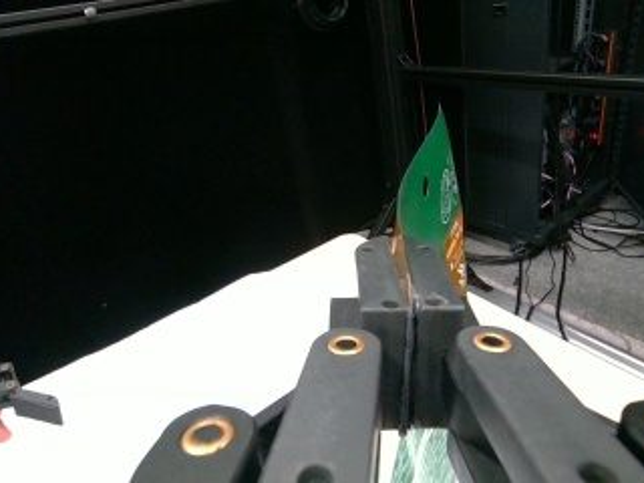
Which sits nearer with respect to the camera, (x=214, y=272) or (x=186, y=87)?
(x=186, y=87)

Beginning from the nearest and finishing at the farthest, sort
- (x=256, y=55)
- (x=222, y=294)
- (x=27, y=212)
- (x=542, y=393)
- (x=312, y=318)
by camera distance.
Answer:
(x=542, y=393) → (x=312, y=318) → (x=222, y=294) → (x=27, y=212) → (x=256, y=55)

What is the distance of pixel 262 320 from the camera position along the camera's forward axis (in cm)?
52.6

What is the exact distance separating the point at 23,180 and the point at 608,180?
215.4 cm

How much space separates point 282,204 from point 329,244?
0.721 meters

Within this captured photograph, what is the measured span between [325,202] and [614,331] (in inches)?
38.71

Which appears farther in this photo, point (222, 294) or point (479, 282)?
point (479, 282)

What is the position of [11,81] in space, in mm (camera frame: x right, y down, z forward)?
(-615, -318, 913)

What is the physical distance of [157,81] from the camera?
1.059 m

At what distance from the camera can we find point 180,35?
1.053m

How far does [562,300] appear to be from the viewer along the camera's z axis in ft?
4.642

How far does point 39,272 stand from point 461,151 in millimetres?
1407

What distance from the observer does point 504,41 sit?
138.9 cm

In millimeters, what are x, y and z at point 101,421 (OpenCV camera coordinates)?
(-211, 174, 437)

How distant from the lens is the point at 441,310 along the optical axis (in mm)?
76

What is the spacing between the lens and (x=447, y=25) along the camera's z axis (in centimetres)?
142.5

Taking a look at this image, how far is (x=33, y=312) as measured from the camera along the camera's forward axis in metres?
1.069

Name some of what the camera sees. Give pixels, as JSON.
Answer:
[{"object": "packet", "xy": [433, 198]}]
